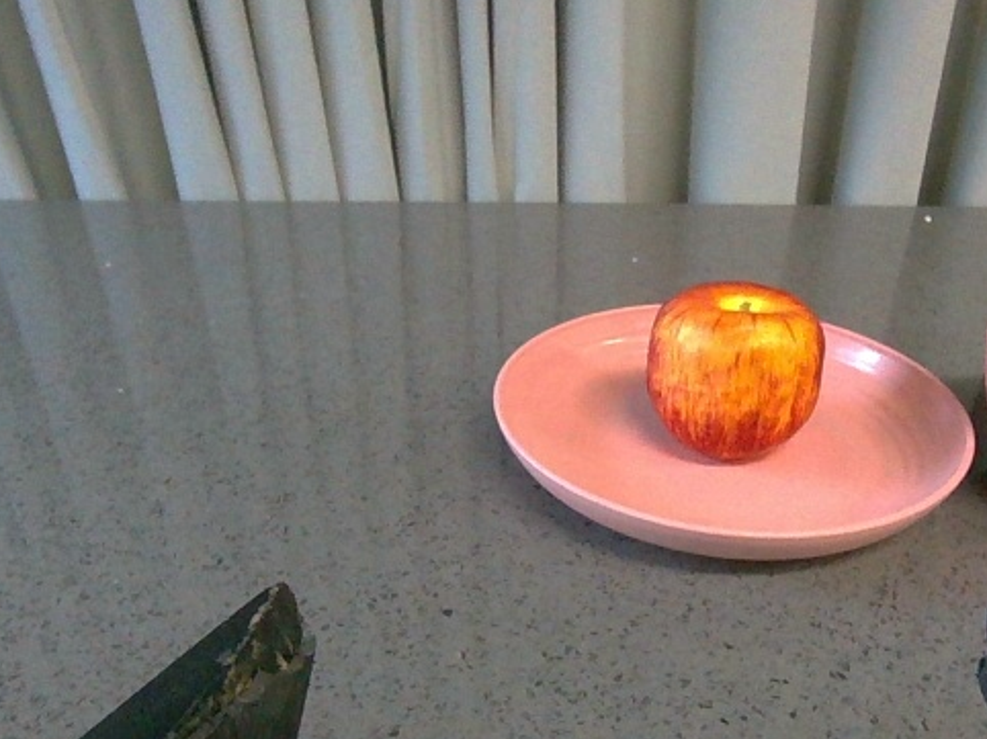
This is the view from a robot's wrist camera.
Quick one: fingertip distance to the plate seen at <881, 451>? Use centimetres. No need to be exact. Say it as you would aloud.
Twenty-six centimetres.
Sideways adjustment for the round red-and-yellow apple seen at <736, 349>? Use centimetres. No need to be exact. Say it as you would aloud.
Six centimetres to the right.
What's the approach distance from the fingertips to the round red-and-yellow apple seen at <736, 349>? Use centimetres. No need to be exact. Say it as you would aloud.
Nineteen centimetres.
